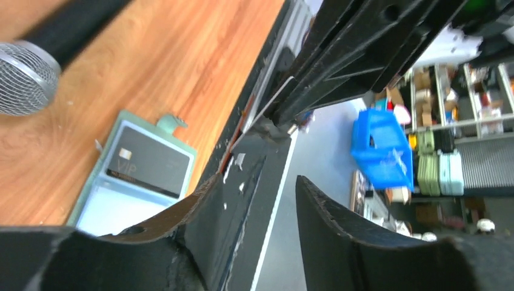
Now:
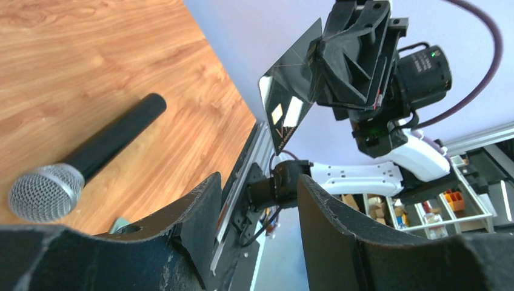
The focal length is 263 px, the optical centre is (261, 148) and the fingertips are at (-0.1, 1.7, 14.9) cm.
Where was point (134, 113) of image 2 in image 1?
out of view
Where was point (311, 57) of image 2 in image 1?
out of view
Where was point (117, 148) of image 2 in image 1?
[98, 23]
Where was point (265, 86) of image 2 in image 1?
out of view
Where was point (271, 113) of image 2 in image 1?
out of view
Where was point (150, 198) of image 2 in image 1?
[158, 88]
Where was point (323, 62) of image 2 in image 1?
out of view
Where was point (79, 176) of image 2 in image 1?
[50, 60]
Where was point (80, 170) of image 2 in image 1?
[49, 51]
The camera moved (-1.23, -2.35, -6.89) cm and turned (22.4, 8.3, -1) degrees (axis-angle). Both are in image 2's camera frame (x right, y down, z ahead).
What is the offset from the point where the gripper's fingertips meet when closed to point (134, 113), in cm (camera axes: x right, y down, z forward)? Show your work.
In image 1: out of view, so can't triangulate
Depth by eye ≈ 34.9 cm
Right of the camera ≈ -17.1 cm
Down from the camera ≈ -4.7 cm
From the fingertips = (right, down, depth) - fingertips = (-17.1, -4.7, 34.9) - (-0.1, 1.7, 14.9) = (-17.0, -6.4, 20.0) cm
Is that point where the fingertips would close? no
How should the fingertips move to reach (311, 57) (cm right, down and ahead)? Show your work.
In image 1: out of view, so can't triangulate
Depth by eye ≈ 18.2 cm
Right of the camera = (x - centre x) × depth / focal length = (311 - 261) × 18.2 / 263 = 3.5 cm
Down from the camera = (y - centre y) × depth / focal length = (57 - 148) × 18.2 / 263 = -6.3 cm
From the fingertips = (right, down, depth) - fingertips = (3.5, -6.3, 18.2) - (-0.1, 1.7, 14.9) = (3.6, -8.0, 3.3) cm
Is that point where the fingertips would close? no
